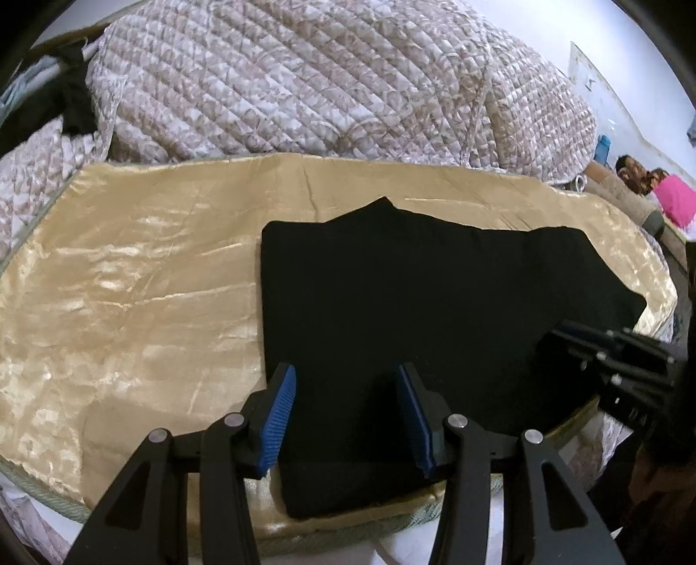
Report the depth value at the spot at pixel <464, 160>. [centimeters] Leave out the unit.
52.7
How far away does the spot at pixel <502, 238> sit from the point where this was shot? [centimeters] Leave out the unit.
24.6
Between the spot at pixel <277, 133> and the spot at pixel <379, 227>, which is nearer the lens?
spot at pixel <379, 227>
